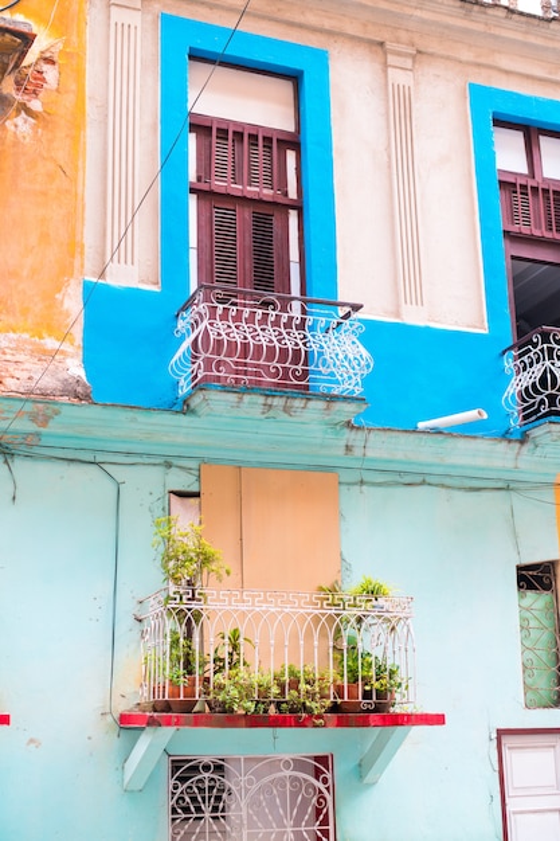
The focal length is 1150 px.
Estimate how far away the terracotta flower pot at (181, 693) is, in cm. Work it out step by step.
Endpoints: (189, 676), (189, 713)
Physical size ≈ 25.7 cm
Apparent size = 713 - 676 = 37 px
Distance = focal length × physical size / apparent size = 1150 × 25.7 / 37 = 798.8 cm
